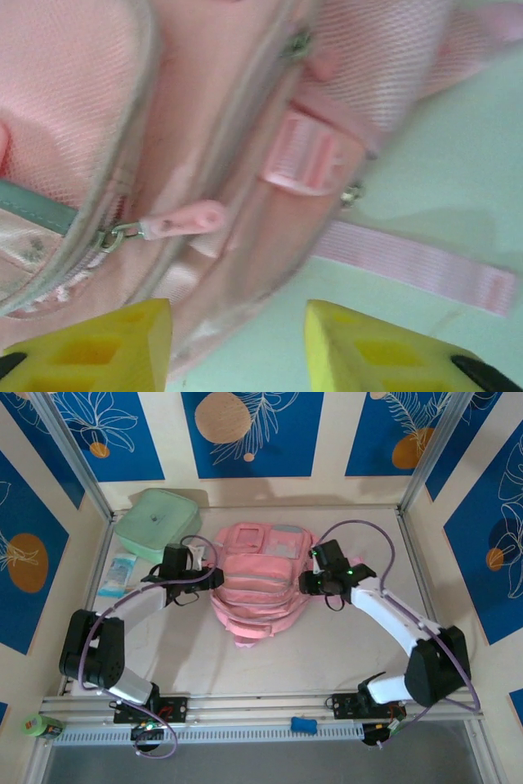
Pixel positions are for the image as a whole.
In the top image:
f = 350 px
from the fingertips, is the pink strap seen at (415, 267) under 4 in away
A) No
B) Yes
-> A) No
